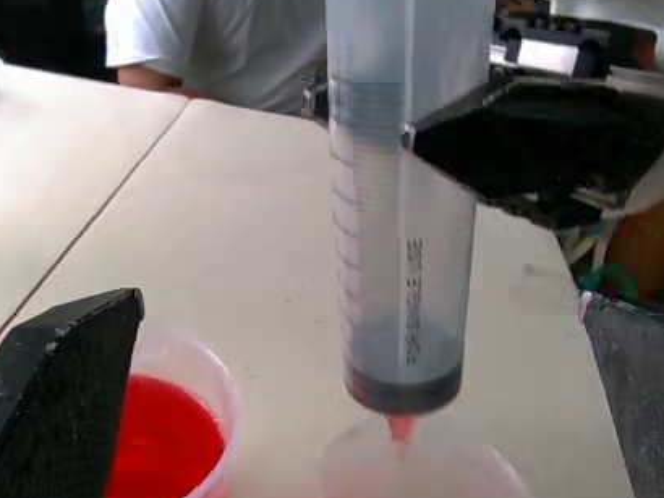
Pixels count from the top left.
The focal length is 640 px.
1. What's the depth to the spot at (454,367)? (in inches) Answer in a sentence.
From where the picture was taken, the spot at (454,367) is about 8.0 inches away.
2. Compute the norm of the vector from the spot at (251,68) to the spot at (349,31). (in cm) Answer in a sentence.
The Euclidean distance from the spot at (251,68) to the spot at (349,31) measures 93.1 centimeters.
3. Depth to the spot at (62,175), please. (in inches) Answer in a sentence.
From the lens, the spot at (62,175) is about 20.7 inches away.
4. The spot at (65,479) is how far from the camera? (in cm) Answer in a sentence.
Measured from the camera, the spot at (65,479) is 7.0 centimeters away.
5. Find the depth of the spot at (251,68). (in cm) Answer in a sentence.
Along the camera's viewing axis, the spot at (251,68) is 104.3 centimeters out.
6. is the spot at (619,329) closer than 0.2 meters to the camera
yes
